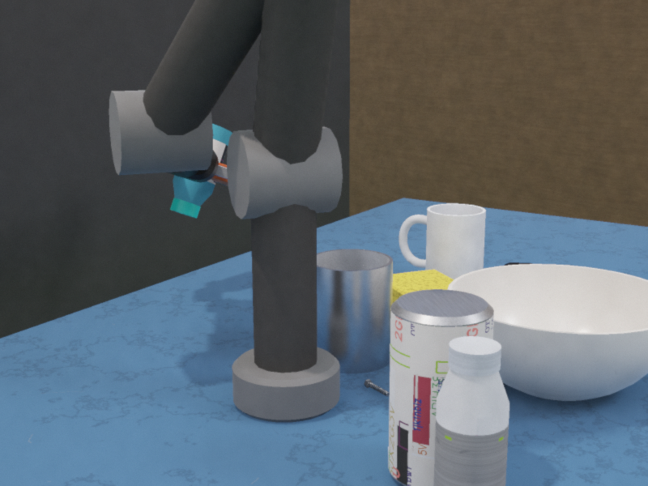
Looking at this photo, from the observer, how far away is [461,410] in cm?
50.3

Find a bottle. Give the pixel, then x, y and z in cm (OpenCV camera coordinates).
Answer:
[471, 416], at (8.4, 9.9, 50.1)

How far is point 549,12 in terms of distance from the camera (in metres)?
3.670

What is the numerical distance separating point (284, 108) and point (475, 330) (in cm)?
20.2

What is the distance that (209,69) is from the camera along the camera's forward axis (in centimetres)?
63.0

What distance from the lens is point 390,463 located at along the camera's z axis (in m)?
0.590

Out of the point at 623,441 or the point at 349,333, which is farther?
the point at 349,333

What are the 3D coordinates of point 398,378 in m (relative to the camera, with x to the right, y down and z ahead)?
(0.047, 0.087, 0.564)

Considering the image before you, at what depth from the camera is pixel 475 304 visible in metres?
0.563

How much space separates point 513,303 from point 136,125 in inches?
14.98

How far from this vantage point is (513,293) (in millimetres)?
820

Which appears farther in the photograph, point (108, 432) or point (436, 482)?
point (108, 432)

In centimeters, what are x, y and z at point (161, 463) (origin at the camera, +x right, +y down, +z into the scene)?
(-11.3, 15.4, 61.3)

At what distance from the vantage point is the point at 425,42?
4.237 metres

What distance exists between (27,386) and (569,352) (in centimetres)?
44.3

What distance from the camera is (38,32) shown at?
0.987 metres

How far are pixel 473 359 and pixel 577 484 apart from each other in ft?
0.497

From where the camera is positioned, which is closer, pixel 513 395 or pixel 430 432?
pixel 430 432
